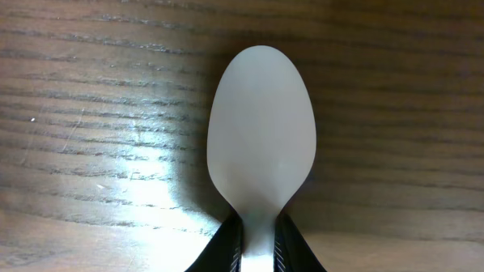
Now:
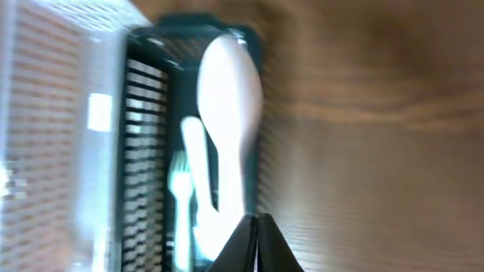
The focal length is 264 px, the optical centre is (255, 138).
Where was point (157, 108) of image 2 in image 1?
out of view
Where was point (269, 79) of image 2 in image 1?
out of view
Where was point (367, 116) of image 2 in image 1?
out of view
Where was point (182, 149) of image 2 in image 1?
out of view
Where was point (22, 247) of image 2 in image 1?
out of view
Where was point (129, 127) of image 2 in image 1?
out of view
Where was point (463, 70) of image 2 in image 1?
out of view
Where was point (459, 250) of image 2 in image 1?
out of view
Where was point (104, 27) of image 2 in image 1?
out of view
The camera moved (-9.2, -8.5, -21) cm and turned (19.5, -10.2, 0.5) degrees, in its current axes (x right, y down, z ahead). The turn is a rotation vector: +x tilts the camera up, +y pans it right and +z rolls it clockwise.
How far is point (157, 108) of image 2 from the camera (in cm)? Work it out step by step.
Same point in image 1: out of view, so can't triangulate
Depth by eye ~ 28.6 cm
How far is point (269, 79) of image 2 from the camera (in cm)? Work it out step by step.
Same point in image 1: out of view, so can't triangulate
Depth by eye ~ 30.0 cm
